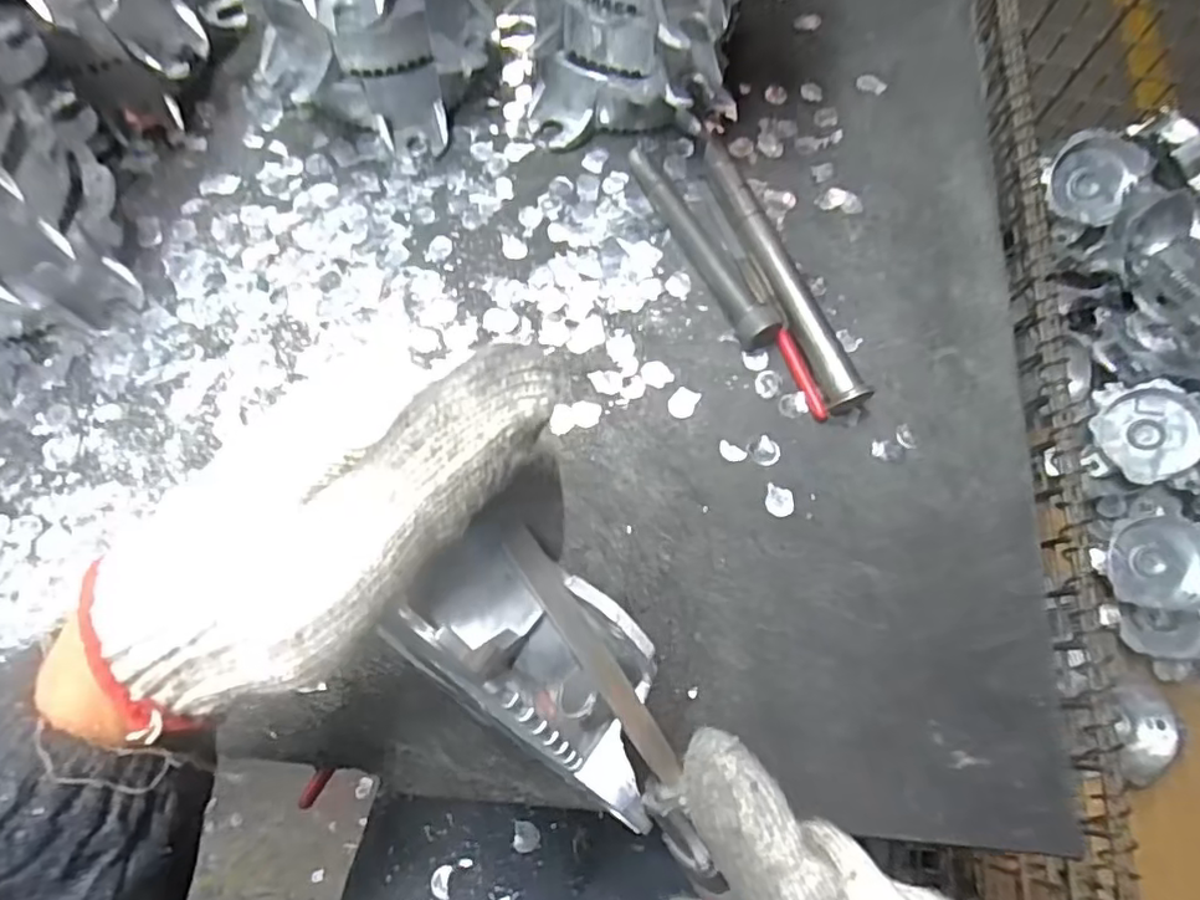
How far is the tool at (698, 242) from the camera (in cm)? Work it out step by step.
Edges: (639, 148), (770, 345)
True size across the line of sight ≈ 13.8 cm
Apparent size = sqrt((770 - 639)^2 + (345 - 148)^2) = 237 px
Focal length ≈ 690 px
Depth = focal length * true size / apparent size = 690 * 13.8 / 237 = 40.2 cm
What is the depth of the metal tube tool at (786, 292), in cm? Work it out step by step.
Edges: (703, 148), (853, 406)
True size across the line of sight ≈ 17.3 cm
Apparent size = sqrt((853 - 703)^2 + (406 - 148)^2) = 298 px
Depth = focal length * true size / apparent size = 690 * 17.3 / 298 = 40.1 cm
